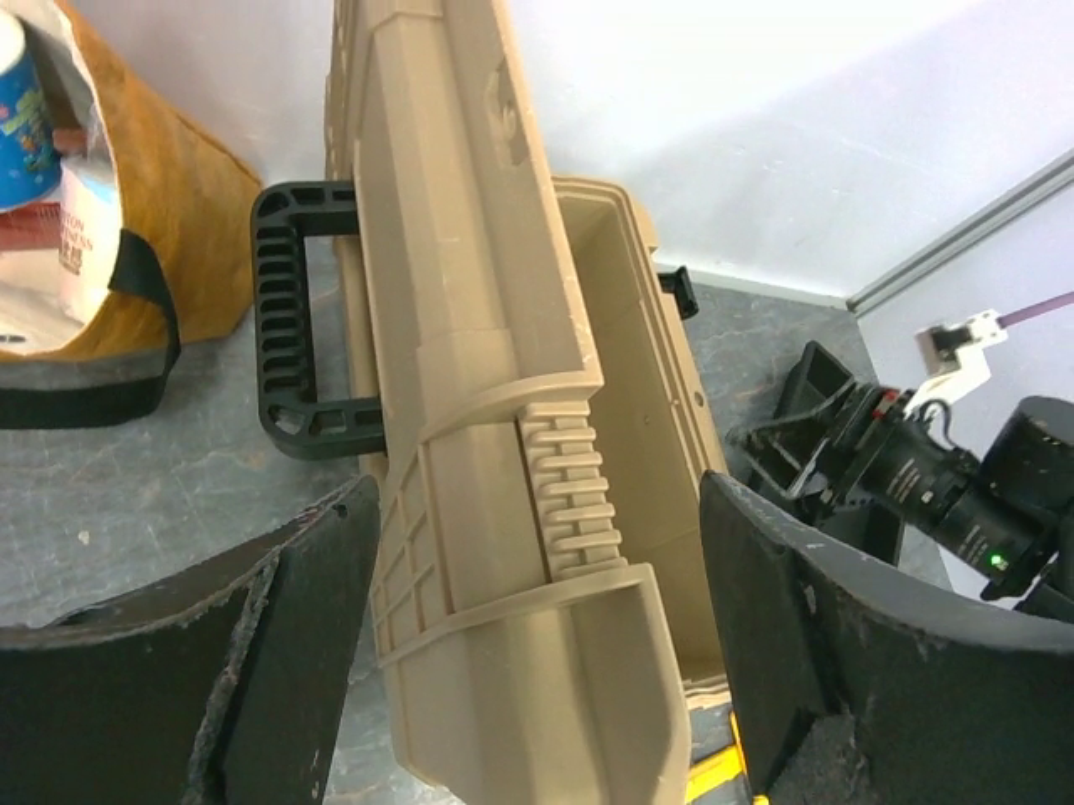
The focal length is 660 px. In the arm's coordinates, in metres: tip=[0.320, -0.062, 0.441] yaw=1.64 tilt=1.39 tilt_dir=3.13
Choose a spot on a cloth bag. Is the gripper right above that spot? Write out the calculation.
Cloth bag: at (198, 301)
Where the gripper would land: (481, 538)
Gap right in the image ≈ -0.126 m
Gap up in the image ≈ 0.228 m
Image right, in the arm's axes = (cos(yaw), sin(yaw)) = (cos(1.64), sin(1.64)) = (-0.069, 0.998)
Image up, in the arm's axes = (-sin(yaw), cos(yaw)) = (-0.998, -0.069)
Move = gap right × image right + gap up × image up = -0.126 × (-0.069, 0.998) + 0.228 × (-0.998, -0.069) = (-0.219, -0.141) m
New position = tip + move = (0.320, -0.062) + (-0.219, -0.141) = (0.101, -0.203) m
Distance to move = √((-0.219)² + (-0.141)²) = 0.260 m
Lined up (within 0.02 m)? 0.260 ≥ 0.02, so no
